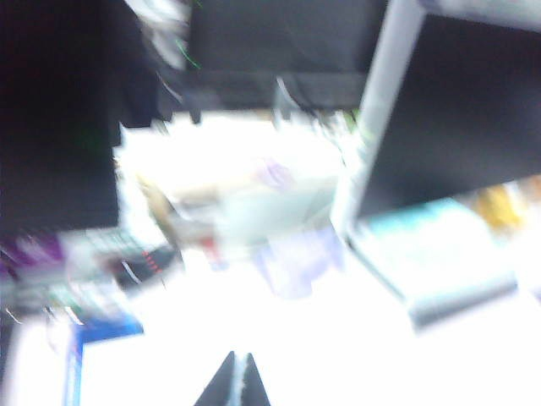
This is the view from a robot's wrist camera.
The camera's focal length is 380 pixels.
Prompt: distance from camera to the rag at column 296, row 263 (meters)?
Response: Looks like 0.729 meters.

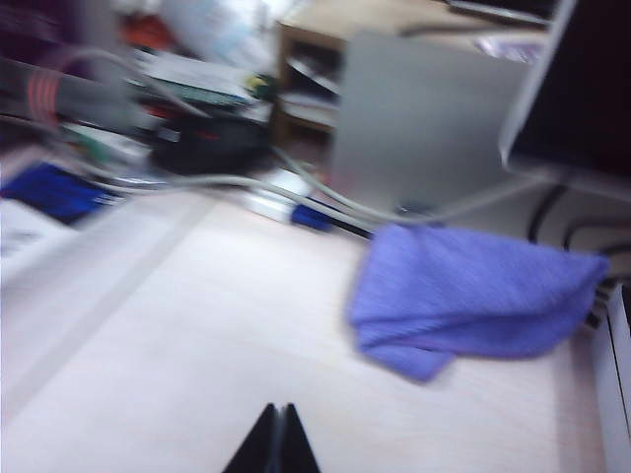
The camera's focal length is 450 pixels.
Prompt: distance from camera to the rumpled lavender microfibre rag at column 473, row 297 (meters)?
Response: Looks like 0.294 meters.

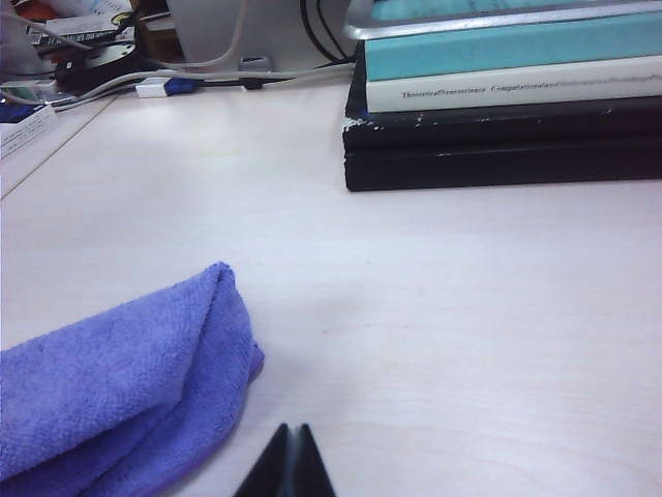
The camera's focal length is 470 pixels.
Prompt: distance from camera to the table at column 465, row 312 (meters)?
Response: Looks like 0.258 meters.

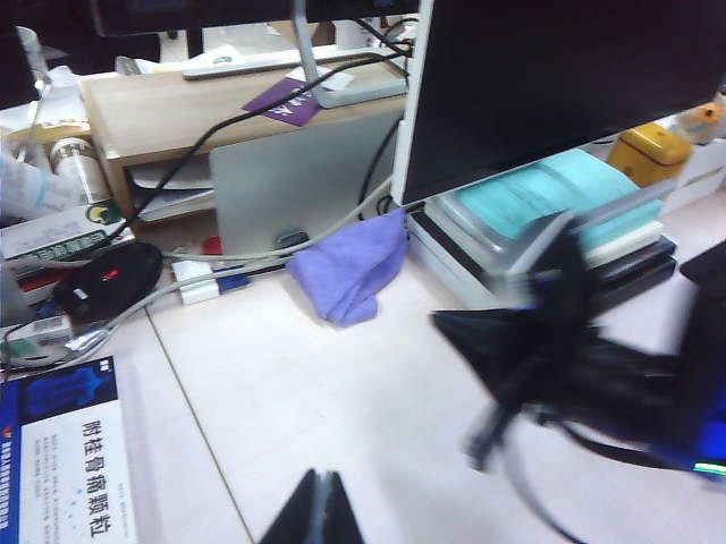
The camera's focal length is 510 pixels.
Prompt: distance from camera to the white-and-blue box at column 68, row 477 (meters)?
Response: Looks like 0.406 meters.

